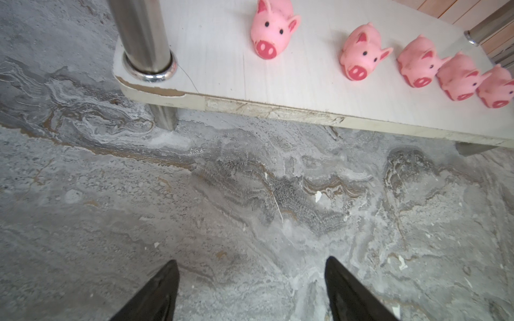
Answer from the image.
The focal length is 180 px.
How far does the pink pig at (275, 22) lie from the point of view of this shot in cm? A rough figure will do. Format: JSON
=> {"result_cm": 13}
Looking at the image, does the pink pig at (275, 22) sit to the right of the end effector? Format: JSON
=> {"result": true}
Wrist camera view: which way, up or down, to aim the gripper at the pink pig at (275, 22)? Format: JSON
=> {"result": "up"}
